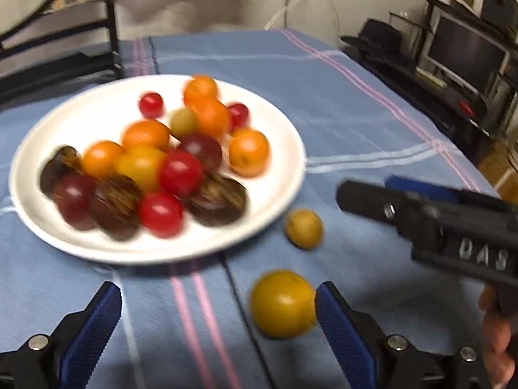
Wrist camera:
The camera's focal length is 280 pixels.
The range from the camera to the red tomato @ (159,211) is 7 in.
